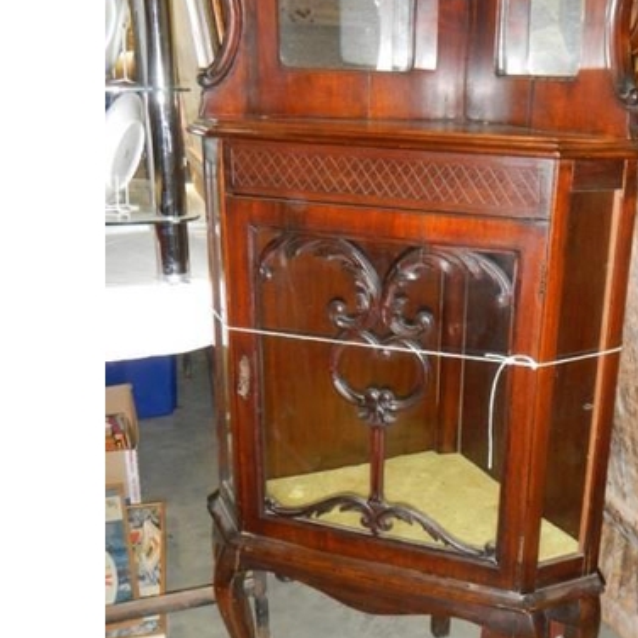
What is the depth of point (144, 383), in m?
2.943
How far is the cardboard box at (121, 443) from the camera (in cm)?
202.3
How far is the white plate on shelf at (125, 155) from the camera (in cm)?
134.2
